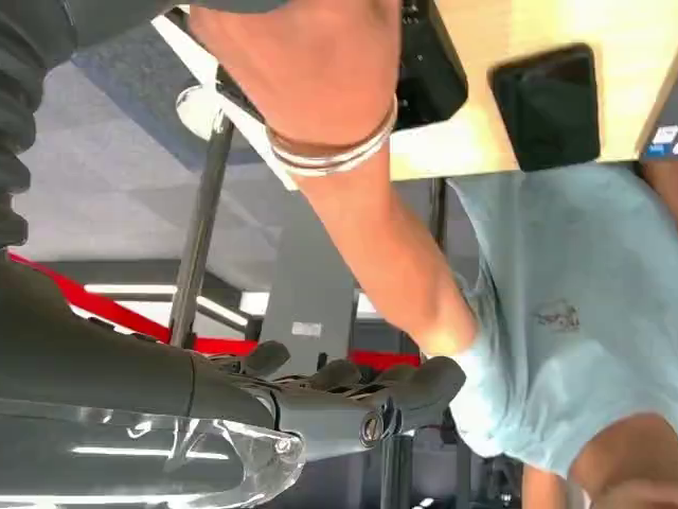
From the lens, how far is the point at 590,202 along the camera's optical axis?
678 millimetres

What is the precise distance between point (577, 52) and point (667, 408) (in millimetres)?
450

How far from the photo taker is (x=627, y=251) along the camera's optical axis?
645 millimetres

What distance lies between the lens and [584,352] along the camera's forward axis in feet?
1.945

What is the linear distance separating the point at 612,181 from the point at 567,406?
337 mm

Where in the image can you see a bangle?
(328,158)

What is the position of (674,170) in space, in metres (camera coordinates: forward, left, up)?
(0.693, -0.507, 0.128)

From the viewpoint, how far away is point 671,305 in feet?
2.012

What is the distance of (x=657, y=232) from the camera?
25.65 inches

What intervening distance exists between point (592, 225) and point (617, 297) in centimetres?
11.1

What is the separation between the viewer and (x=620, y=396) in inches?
22.28

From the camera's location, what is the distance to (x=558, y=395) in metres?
0.587

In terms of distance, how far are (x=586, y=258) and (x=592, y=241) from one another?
0.029 meters

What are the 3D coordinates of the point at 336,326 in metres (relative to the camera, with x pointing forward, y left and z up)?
(1.087, 0.007, -0.170)

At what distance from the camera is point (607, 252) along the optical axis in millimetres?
648
